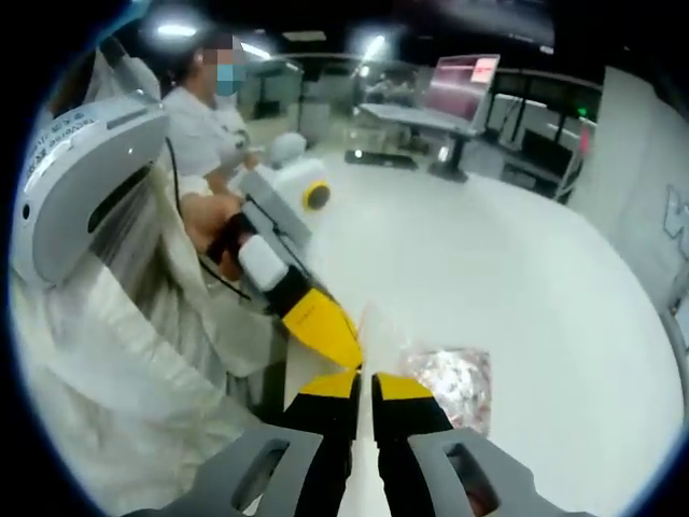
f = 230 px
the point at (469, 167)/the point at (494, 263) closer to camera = the point at (494, 263)
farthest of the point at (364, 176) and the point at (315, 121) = the point at (315, 121)
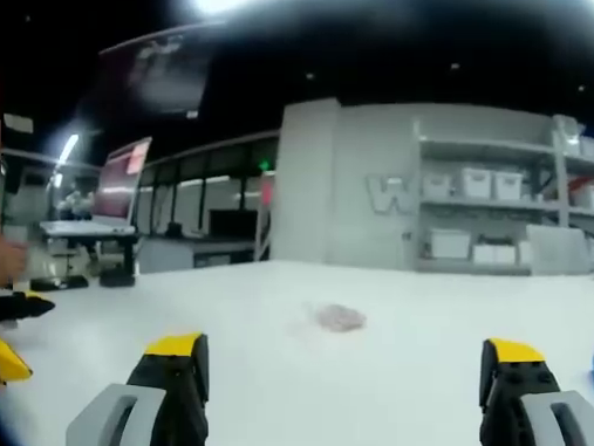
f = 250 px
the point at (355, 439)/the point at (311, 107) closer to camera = the point at (355, 439)
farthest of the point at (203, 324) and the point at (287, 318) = the point at (287, 318)
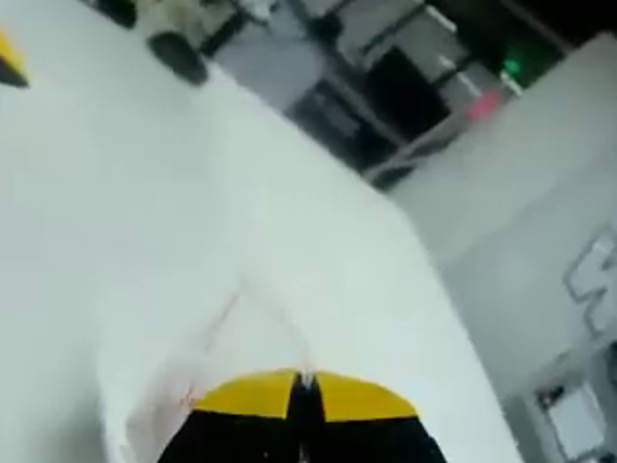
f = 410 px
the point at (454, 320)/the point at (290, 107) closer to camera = the point at (454, 320)
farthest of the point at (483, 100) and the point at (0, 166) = the point at (483, 100)
